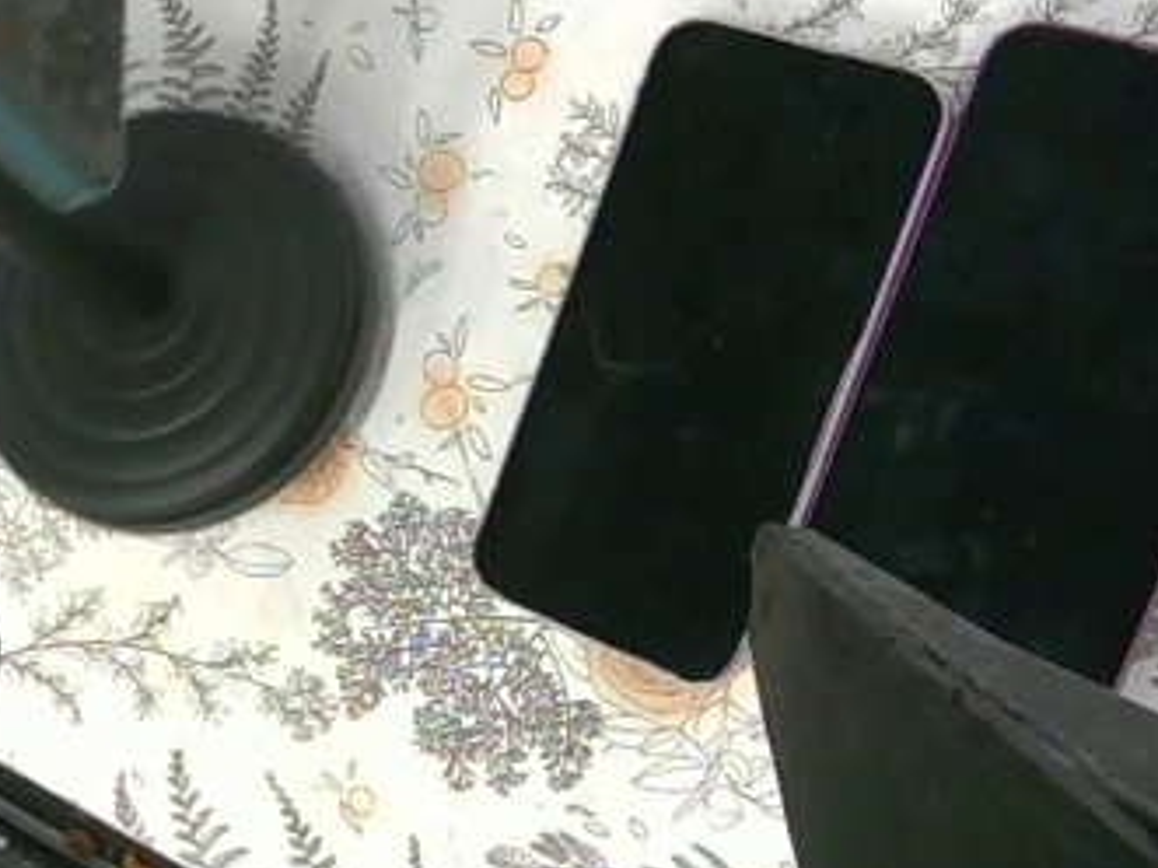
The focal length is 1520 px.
Guess the length of the phone near (x=771, y=166). No need to be exact. Tell me briefly. Answer: Somewhere around 6 in.
How about the phone near (x=771, y=166), does it exceed 1 in across? Answer: yes
Find the depth of the phone near (x=771, y=166). No need to be exact. Answer in a sentence. Answer: The camera is 14 in from the phone near (x=771, y=166).
